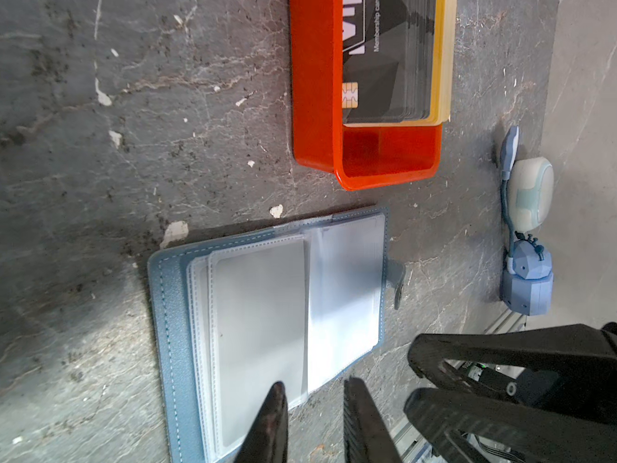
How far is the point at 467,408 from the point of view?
0.361 feet

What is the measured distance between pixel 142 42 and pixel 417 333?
29.0 cm

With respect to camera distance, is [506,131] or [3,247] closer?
[3,247]

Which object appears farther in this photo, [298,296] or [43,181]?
[298,296]

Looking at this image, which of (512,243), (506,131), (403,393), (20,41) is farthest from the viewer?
(512,243)

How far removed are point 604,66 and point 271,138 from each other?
645 mm

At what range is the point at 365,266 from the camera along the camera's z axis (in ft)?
0.693

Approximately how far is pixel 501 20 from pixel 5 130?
0.430 meters

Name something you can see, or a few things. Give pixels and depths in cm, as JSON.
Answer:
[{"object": "card holder", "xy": [172, 307], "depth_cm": 12.8}, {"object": "tray", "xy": [314, 105], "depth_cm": 13.8}, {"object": "credit cards", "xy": [384, 57], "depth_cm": 14.6}]

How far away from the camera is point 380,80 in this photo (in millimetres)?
149

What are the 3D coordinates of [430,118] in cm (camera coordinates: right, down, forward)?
(6.8, -5.9, 17.0)

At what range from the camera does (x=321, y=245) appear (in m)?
0.179

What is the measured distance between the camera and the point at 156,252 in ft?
0.411

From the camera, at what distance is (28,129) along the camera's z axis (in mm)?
97

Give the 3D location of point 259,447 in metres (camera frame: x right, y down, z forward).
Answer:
(-0.011, 0.046, 0.072)

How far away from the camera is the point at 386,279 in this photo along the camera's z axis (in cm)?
23.4

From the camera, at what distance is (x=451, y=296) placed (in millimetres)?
342
